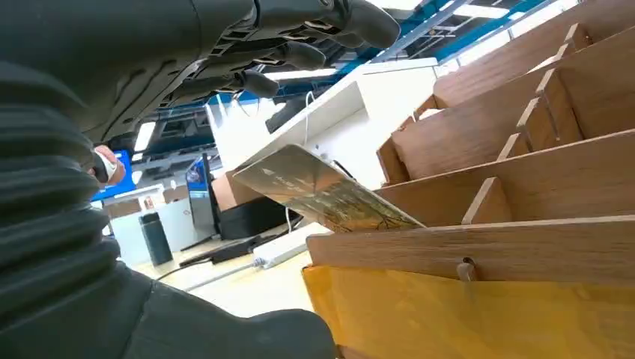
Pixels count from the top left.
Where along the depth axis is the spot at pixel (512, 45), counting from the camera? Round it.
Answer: approx. 20 cm
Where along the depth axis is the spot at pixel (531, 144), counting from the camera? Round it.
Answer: approx. 11 cm
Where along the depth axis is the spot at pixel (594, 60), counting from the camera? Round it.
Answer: approx. 13 cm
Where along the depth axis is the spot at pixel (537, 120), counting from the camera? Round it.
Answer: approx. 12 cm
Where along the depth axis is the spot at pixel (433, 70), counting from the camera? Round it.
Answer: approx. 61 cm
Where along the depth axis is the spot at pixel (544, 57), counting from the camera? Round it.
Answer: approx. 19 cm
